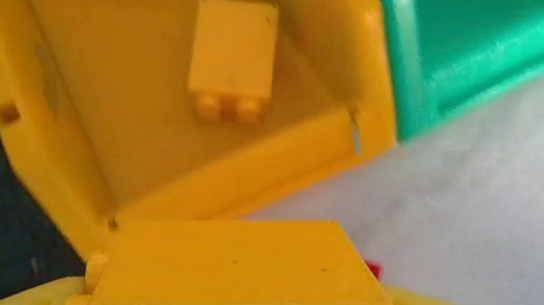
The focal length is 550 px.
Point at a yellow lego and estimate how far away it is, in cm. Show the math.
Location: (234, 46)
Endpoints: (226, 115), (238, 1)
Size in the image = √((238 − 226)² + (115 − 1)²) = 115 px
Physical size ≈ 4.6 cm
Depth = focal length × physical size ÷ size in the image = 550 × 4.6 ÷ 115 = 22.0 cm
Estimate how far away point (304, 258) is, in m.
0.08
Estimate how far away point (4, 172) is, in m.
0.16
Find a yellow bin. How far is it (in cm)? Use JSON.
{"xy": [82, 51], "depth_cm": 24.8}
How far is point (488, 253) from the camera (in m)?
0.23
